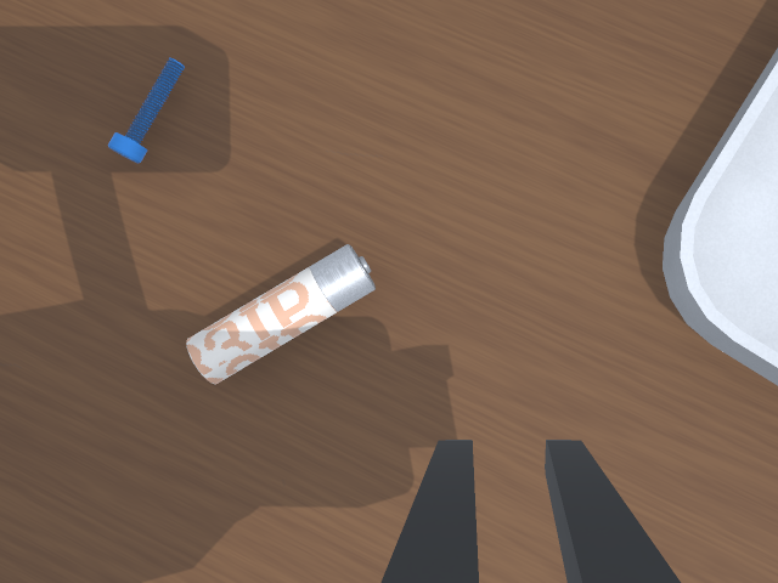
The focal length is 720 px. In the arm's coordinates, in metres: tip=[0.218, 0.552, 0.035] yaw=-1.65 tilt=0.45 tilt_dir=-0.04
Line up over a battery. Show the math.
Battery: pixel (280, 315)
Where the gripper would land: (498, 434)
Offset right in the picture ≈ -0.057 m
Offset up in the picture ≈ 0.032 m
Picture right, in the arm's axes = (cos(yaw), sin(yaw)) = (cos(-1.65), sin(-1.65)) = (-0.079, -0.997)
Picture up, in the arm's axes = (-sin(yaw), cos(yaw)) = (0.997, -0.079)
Move = offset right × picture right + offset up × picture up = -0.057 × (-0.079, -0.997) + 0.032 × (0.997, -0.079) = (0.036, 0.054) m
Target = tip + move = (0.218, 0.552) + (0.036, 0.054) = (0.254, 0.606) m
Length of the move = √(0.036² + 0.054²) = 0.065 m
Lined up before moving (within 0.02 m)? 0.065 ≥ 0.02, so no
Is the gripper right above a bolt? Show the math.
Bolt: pixel (146, 114)
Where the gripper would land: (498, 434)
Offset right in the picture ≈ -0.097 m
Offset up in the picture ≈ 0.090 m
Picture right, in the arm's axes = (cos(yaw), sin(yaw)) = (cos(-1.65), sin(-1.65)) = (-0.079, -0.997)
Picture up, in the arm's axes = (-sin(yaw), cos(yaw)) = (0.997, -0.079)
Move = offset right × picture right + offset up × picture up = -0.097 × (-0.079, -0.997) + 0.090 × (0.997, -0.079) = (0.097, 0.090) m
Target = tip + move = (0.218, 0.552) + (0.097, 0.090) = (0.315, 0.642) m
Length of the move = √(0.097² + 0.090²) = 0.132 m
Lined up (within 0.02 m)? 0.132 ≥ 0.02, so no
